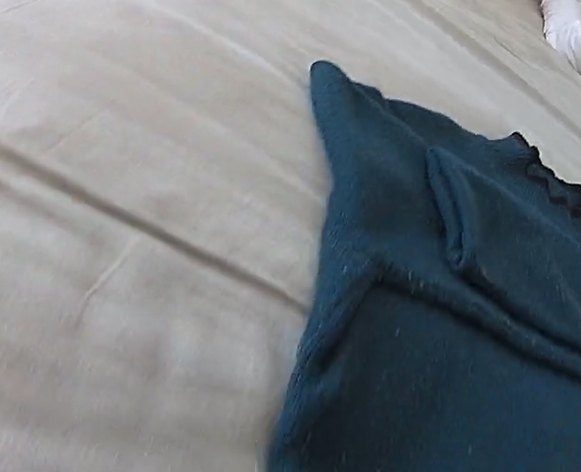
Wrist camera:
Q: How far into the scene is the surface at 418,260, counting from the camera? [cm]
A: about 24.4 cm
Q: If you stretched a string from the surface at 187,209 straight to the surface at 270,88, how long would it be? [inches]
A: about 4.5 in
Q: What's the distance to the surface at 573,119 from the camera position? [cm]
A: about 71.2 cm
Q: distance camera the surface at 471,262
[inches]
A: about 10.2 in
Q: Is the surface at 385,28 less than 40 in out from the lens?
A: yes
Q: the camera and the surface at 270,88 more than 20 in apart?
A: no
